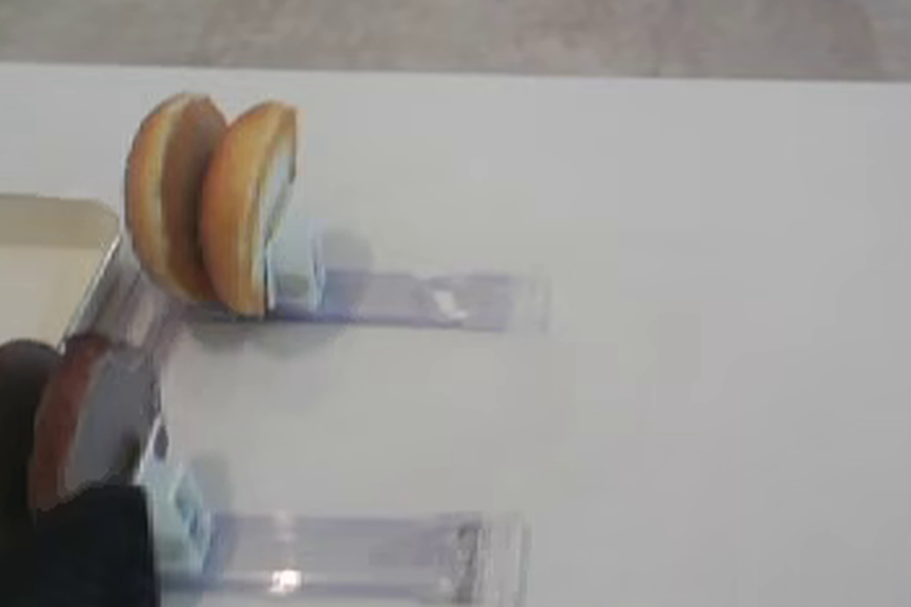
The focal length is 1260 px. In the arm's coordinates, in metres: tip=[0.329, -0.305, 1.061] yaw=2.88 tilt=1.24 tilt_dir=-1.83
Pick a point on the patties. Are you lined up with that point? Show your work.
Patties: pixel (42, 450)
Going straight down, the gripper lands: below the picture
Error right in the picture ≈ -0.162 m
Error up in the picture ≈ 0.202 m
Picture right, in the arm's axes = (cos(yaw), sin(yaw)) = (cos(2.88), sin(2.88)) = (-0.966, 0.259)
Picture up, in the arm's axes = (-sin(yaw), cos(yaw)) = (-0.259, -0.966)
Move = error right × picture right + error up × picture up = -0.162 × (-0.966, 0.259) + 0.202 × (-0.259, -0.966) = (0.104, -0.237) m
Goal = tip + move = (0.329, -0.305) + (0.104, -0.237) = (0.433, -0.542) m
Length of the move = √(0.104² + (-0.237)²) = 0.259 m
Lined up (within 0.02 m)? 0.259 ≥ 0.02, so no
